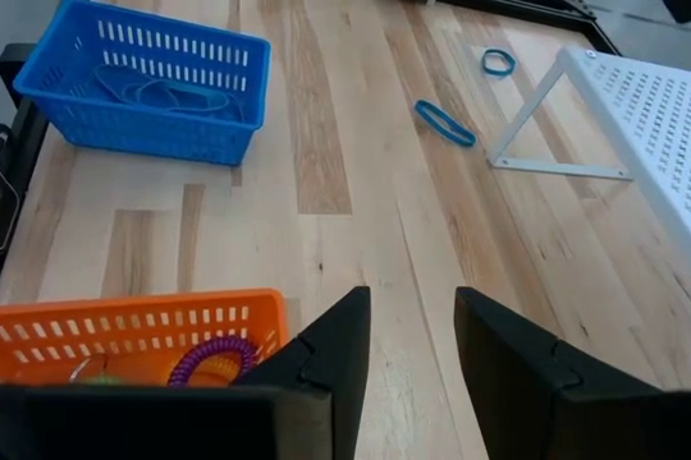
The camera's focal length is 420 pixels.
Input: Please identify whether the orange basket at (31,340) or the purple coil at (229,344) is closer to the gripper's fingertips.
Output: purple coil
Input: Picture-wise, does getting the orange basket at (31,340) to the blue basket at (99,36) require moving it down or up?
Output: up
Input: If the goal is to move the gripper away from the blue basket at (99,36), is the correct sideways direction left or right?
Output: right
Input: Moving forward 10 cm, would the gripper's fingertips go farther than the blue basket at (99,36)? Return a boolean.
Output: False
